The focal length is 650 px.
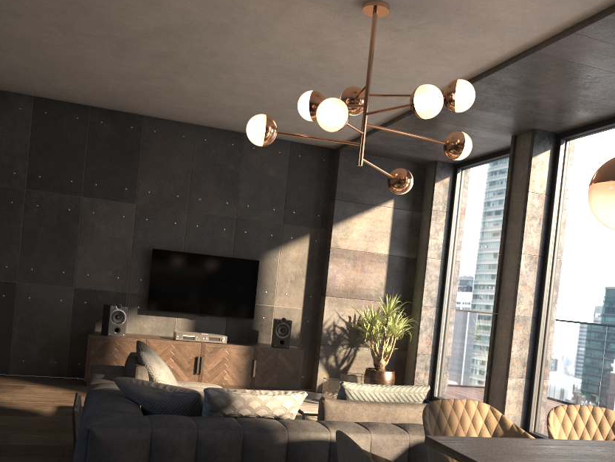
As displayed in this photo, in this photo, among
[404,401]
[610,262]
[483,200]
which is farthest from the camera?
[483,200]

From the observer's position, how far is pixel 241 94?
6494 mm

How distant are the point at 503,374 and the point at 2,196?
5.59m

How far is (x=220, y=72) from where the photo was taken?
19.3ft

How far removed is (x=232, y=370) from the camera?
287 inches

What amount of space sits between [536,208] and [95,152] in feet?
15.7

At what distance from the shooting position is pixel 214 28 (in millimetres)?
4928

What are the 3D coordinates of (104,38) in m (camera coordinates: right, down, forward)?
(-1.59, -1.50, 5.36)

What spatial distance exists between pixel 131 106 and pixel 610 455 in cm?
633

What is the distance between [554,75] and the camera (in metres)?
4.99

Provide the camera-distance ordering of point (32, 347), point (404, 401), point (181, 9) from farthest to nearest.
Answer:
point (32, 347) → point (181, 9) → point (404, 401)

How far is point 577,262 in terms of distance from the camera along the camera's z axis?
19.5ft

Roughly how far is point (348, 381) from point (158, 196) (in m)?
3.57

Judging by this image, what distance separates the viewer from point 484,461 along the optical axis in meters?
1.92

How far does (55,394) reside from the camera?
6222 mm

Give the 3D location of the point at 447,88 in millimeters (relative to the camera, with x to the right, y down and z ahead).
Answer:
(837, -842, 4012)

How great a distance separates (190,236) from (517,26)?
4575 mm

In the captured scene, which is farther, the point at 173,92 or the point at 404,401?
the point at 173,92

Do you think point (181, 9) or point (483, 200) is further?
point (483, 200)

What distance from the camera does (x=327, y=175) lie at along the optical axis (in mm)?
8327

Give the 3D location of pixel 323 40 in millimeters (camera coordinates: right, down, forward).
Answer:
(119, -1367, 4925)

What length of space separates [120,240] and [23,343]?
1.55 metres

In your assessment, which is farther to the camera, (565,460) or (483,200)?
(483,200)
